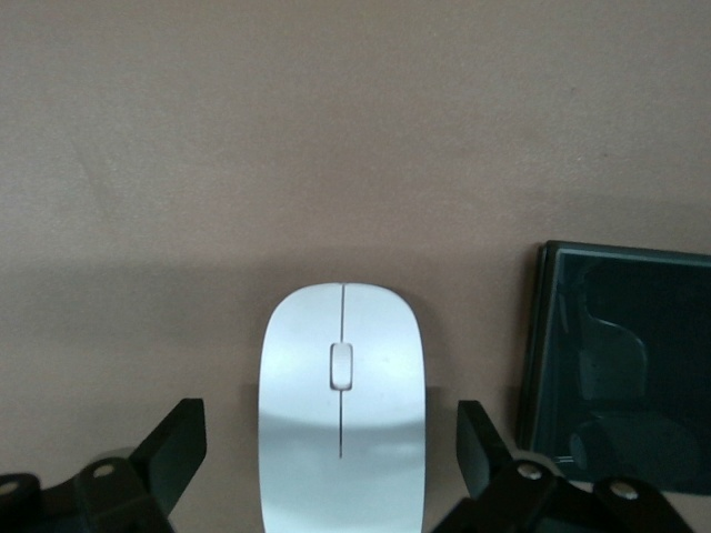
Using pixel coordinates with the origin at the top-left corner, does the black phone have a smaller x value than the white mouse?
no
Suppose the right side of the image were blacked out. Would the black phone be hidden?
yes
